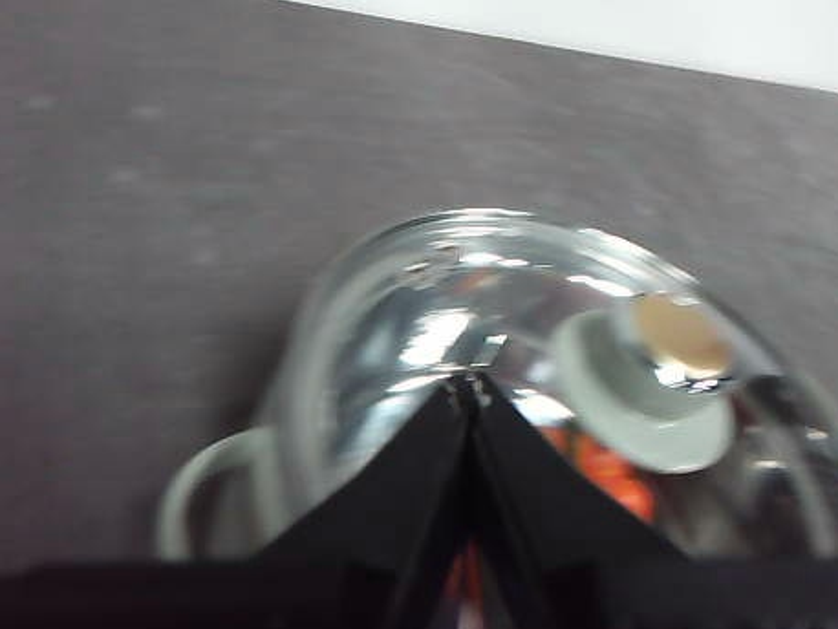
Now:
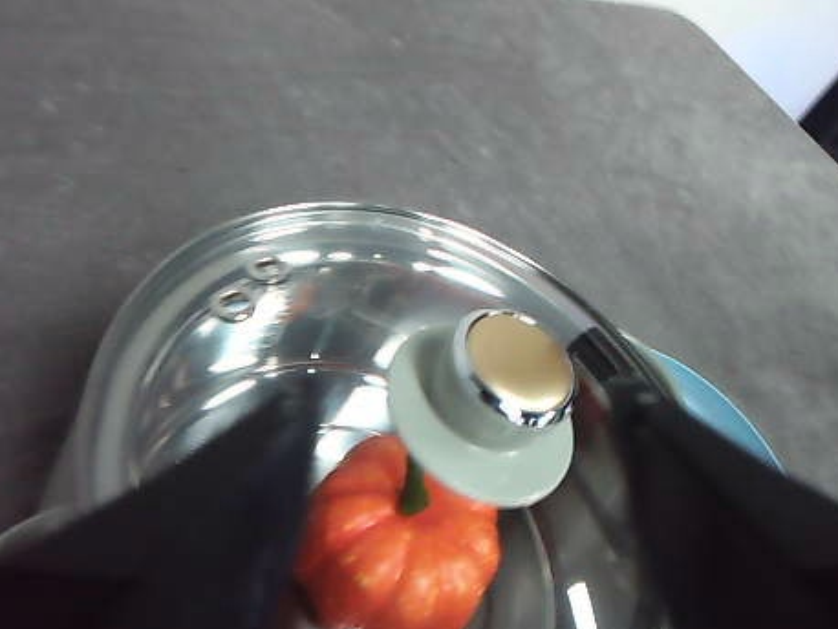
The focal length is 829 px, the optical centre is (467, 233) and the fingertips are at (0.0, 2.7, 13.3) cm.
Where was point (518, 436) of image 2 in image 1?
[675, 404]
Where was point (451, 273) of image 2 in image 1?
[609, 287]
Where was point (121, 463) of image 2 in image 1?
[322, 400]
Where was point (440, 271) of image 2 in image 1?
[598, 285]
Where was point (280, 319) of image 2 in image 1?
[453, 316]
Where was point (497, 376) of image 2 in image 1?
[656, 342]
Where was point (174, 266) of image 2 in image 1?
[371, 246]
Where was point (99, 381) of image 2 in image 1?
[309, 326]
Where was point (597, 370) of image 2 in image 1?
[751, 387]
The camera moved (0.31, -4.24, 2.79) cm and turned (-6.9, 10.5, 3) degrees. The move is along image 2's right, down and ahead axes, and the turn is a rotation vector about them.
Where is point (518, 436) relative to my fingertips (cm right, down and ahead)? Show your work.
Same point in image 1: (675, 404)
Lens distortion: small
Corrected for the turn = (675, 404) rotated by (6.9, -10.5, -3) degrees = (522, 292)
Disparity in y = 292 - 436 = -144 px
Pixels from centre = 292 - 233 = 59 px
Depth = (focal length · move down - pixels from centre · move ahead) / disparity = (829 · (-4.24) - 59 · 2.79) / (-144) = (-3514.96 - 164.61) / (-144) = -3679.57 / (-144) = 25.6 cm
Right of the camera = (x - centre x) · depth / focal length = (518 - 467) · 25.6 / 829 = 1.6 cm
Down from the camera = (y - centre y) · depth / focal length = (436 - 233) · 25.6 / 829 = 6.3 cm
Offset = (right, down, depth) - fingertips = (1.6, 6.3, 25.6) - (0.0, 2.7, 13.3) = (1.6, 3.6, 12.3) cm
Between the fingers? no
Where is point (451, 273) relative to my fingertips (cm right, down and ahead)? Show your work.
Same point in image 1: (609, 287)
Lens distortion: small
Corrected for the turn = (609, 287) rotated by (6.9, -10.5, -3) degrees = (456, 183)
Disparity in y = 183 - 273 = -90 px
Pixels from centre = 183 - 233 = -50 px
Depth = (focal length · move down - pixels from centre · move ahead) / disparity = (829 · (-4.24) - (-50) · 2.79) / (-90) = (-3514.96 - (-139.5)) / (-90) = -3375.46 / (-90) = 37.5 cm
Right of the camera = (x - centre x) · depth / focal length = (451 - 467) · 37.5 / 829 = -0.7 cm
Down from the camera = (y - centre y) · depth / focal length = (273 - 233) · 37.5 / 829 = 1.8 cm
Offset = (right, down, depth) - fingertips = (-0.7, 1.8, 37.5) - (0.0, 2.7, 13.3) = (-0.7, -0.9, 24.2) cm
Between the fingers? no
